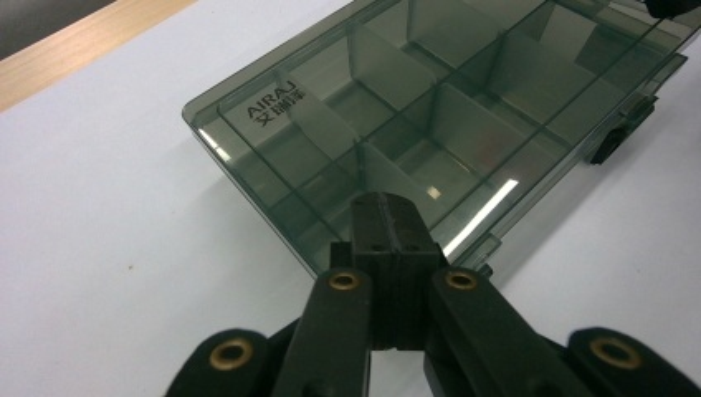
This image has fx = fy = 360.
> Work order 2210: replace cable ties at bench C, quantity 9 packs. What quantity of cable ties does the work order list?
9 packs
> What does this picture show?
A black robot gripper is in front of a smoky see-through box with compartments, which rests on a white surface.
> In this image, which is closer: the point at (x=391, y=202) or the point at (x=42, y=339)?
The point at (x=391, y=202).
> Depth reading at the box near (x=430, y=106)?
17.3 centimeters.
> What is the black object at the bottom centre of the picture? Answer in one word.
Gripper
